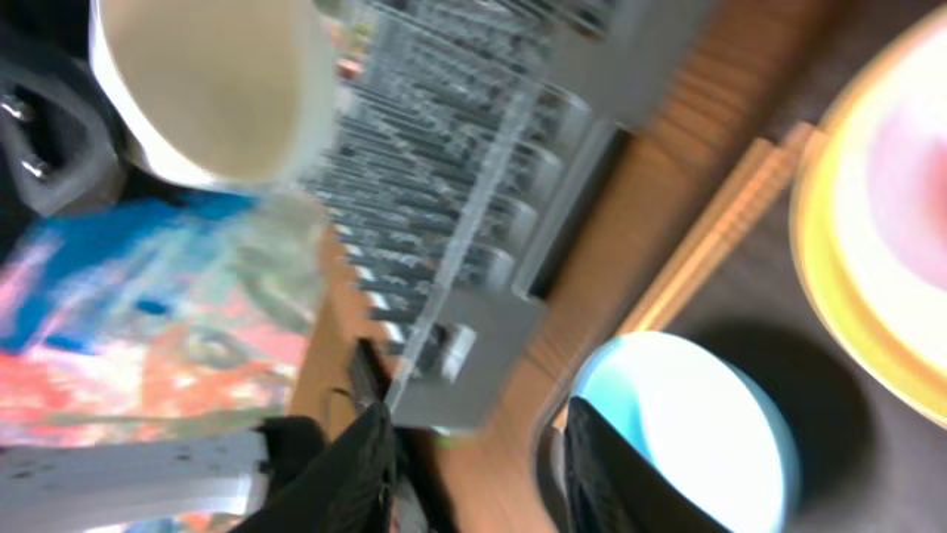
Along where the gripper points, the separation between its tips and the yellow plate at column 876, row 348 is 4.1 inches.
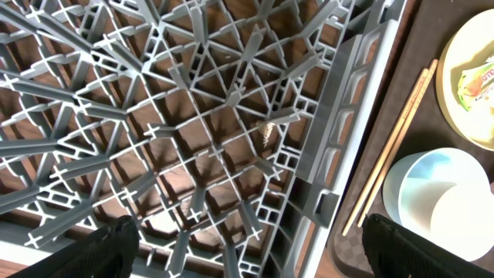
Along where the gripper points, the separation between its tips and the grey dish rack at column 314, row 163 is 6.0 inches.
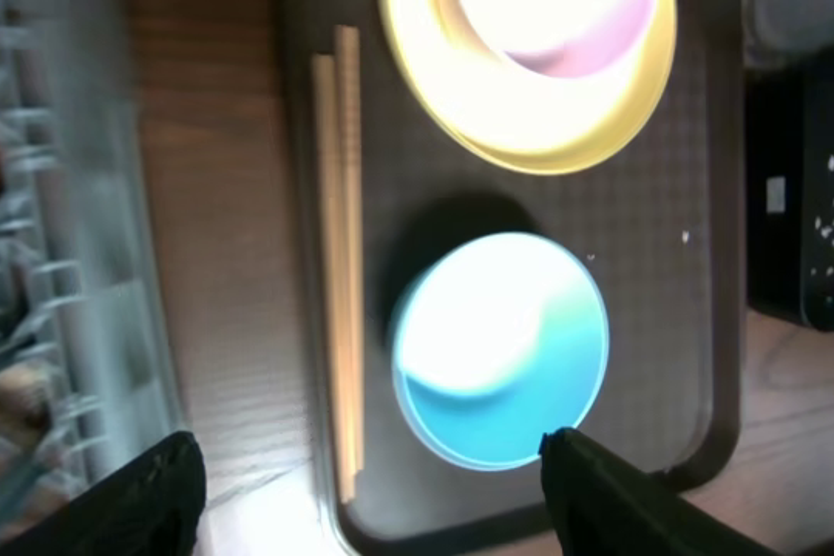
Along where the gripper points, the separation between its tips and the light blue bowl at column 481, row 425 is 5.8 inches.
